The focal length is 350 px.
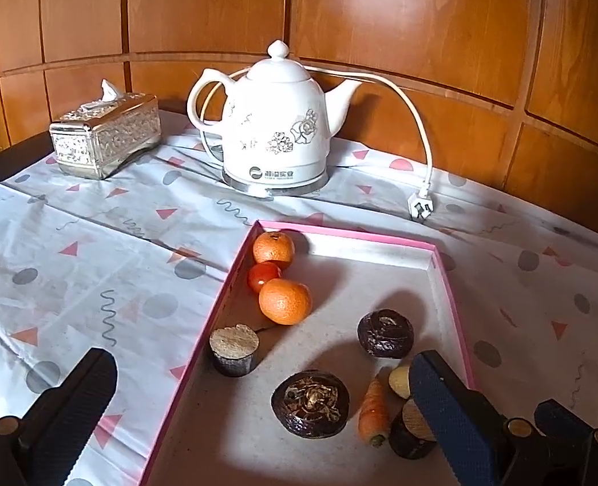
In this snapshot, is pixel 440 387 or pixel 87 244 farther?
pixel 87 244

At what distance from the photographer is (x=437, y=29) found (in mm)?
422

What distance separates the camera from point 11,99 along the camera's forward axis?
0.843 metres

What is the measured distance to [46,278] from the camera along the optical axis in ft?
0.951

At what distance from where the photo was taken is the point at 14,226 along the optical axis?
355 millimetres

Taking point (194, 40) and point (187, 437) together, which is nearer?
point (187, 437)

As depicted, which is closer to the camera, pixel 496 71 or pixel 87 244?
pixel 87 244

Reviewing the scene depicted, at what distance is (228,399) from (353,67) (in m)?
0.498

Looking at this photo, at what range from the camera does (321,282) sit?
32.3cm

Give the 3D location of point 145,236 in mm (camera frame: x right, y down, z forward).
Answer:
(-169, -8, 363)

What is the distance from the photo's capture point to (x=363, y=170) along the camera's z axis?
537 millimetres

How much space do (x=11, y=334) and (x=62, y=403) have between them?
0.820 ft

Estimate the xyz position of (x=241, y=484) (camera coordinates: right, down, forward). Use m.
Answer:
(-0.029, 0.139, 0.167)

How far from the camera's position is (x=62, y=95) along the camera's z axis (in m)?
0.747

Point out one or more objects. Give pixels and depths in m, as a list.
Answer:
- small red tomato (264,276): 0.291 m
- silver tissue box (105,134): 0.455 m
- carrot (374,412): 0.200 m
- pink-rimmed tray (379,279): 0.332 m
- white electric kettle (280,129): 0.413 m

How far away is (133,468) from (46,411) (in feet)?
0.483

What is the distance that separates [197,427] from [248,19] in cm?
59.6

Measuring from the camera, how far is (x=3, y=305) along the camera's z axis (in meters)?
0.246
